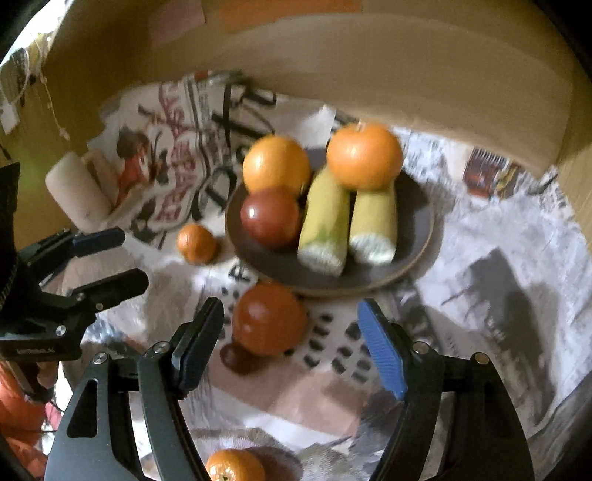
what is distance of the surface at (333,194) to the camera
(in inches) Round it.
7 in
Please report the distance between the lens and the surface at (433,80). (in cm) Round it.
19 cm
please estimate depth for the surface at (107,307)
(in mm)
103 mm
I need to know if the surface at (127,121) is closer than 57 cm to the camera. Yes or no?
yes
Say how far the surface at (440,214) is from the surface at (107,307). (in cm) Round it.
30 cm
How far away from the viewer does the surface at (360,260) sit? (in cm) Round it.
17 cm
